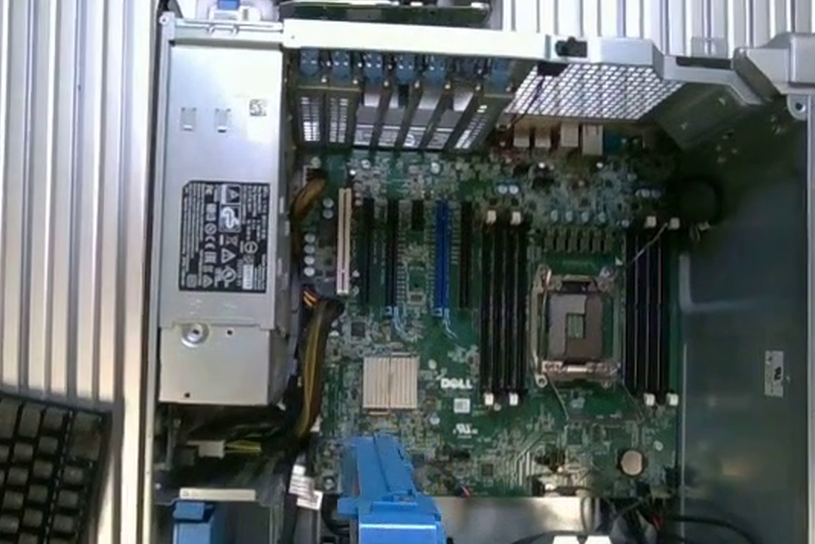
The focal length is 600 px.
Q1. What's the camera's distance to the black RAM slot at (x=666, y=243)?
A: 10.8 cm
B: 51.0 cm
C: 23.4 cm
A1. B

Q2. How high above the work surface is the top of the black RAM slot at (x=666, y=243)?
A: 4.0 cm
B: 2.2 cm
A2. B

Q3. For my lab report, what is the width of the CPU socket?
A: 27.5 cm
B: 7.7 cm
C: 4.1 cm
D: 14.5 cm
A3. B

